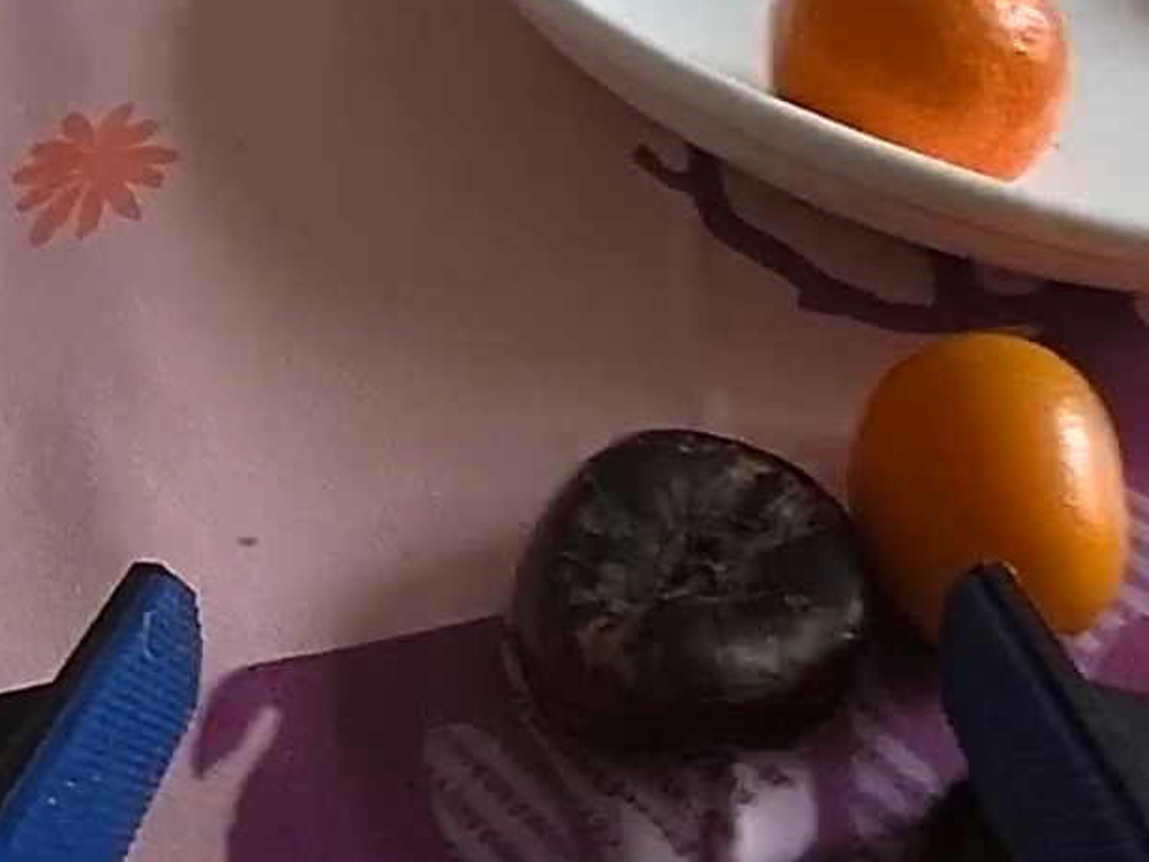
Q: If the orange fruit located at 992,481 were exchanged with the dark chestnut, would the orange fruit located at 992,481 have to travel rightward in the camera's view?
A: no
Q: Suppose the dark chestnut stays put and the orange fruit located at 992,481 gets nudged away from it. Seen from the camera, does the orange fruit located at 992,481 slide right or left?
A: right
